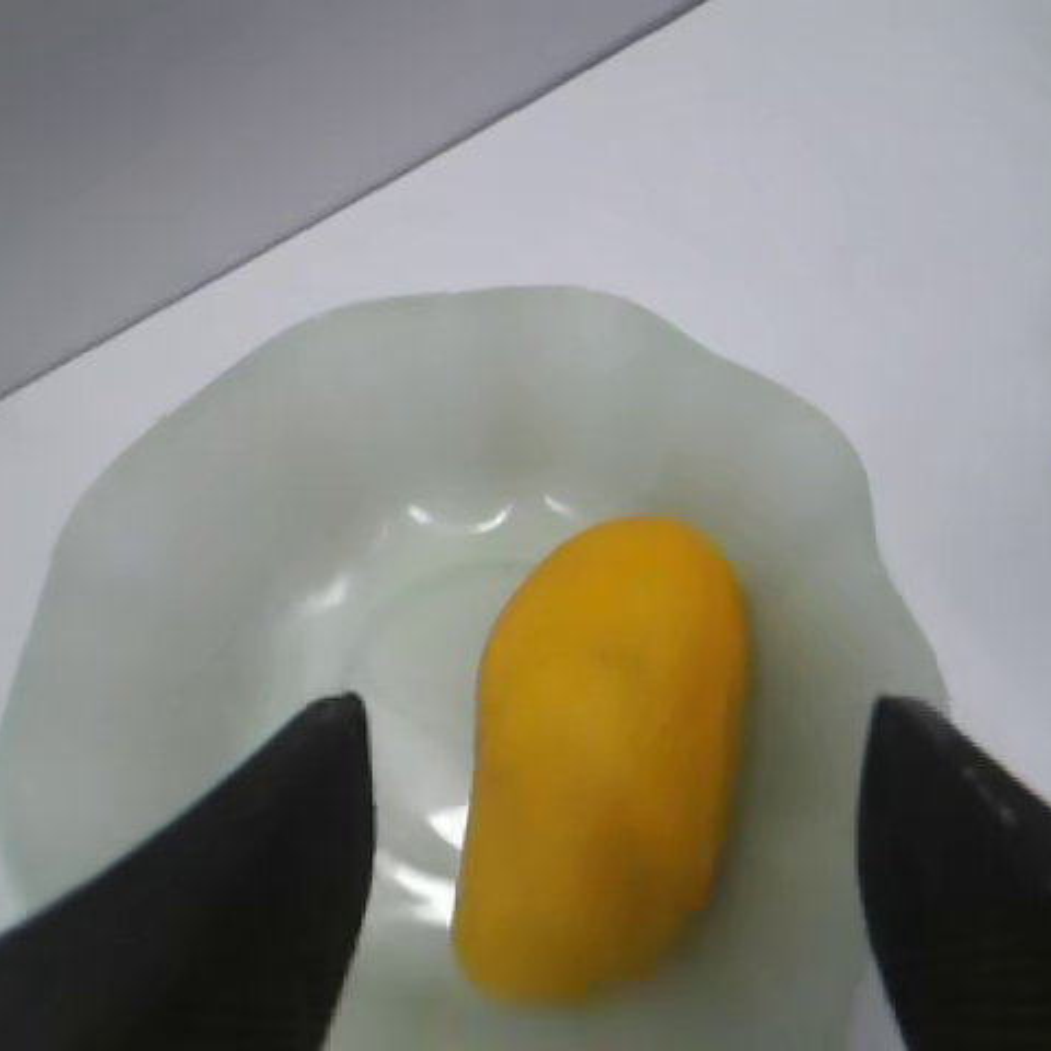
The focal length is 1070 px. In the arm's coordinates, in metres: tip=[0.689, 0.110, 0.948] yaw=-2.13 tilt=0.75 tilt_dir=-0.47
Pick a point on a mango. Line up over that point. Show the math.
Mango: pixel (607, 743)
Spot straight below the gripper: (644, 856)
Error right in the picture ~ -0.008 m
Error up in the picture ~ 0.024 m
Picture right, in the arm's axes = (cos(yaw), sin(yaw)) = (cos(-2.13), sin(-2.13)) = (-0.531, -0.848)
Picture up, in the arm's axes = (-sin(yaw), cos(yaw)) = (0.848, -0.531)
Move = error right * picture right + error up * picture up = -0.008 * (-0.531, -0.848) + 0.024 * (0.848, -0.531) = (0.025, -0.006) m
New position = tip + move = (0.689, 0.110) + (0.025, -0.006) = (0.714, 0.104) m
Length of the move = sqrt(0.025**2 + (-0.006)**2) = 0.026 m
Already lined up (within 0.02 m)? 0.026 >= 0.02, so no
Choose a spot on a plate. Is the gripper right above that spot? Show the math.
Plate: pixel (215, 502)
Spot straight below the gripper: (644, 856)
Error right in the picture ~ -0.111 m
Error up in the picture ~ 0.087 m
Picture right, in the arm's axes = (cos(yaw), sin(yaw)) = (cos(-2.13), sin(-2.13)) = (-0.531, -0.848)
Picture up, in the arm's axes = (-sin(yaw), cos(yaw)) = (0.848, -0.531)
Move = error right * picture right + error up * picture up = -0.111 * (-0.531, -0.848) + 0.087 * (0.848, -0.531) = (0.133, 0.048) m
New position = tip + move = (0.689, 0.110) + (0.133, 0.048) = (0.822, 0.158) m
Length of the move = sqrt(0.133**2 + 0.048**2) = 0.141 m
Lined up (within 0.02 m)? 0.141 >= 0.02, so no
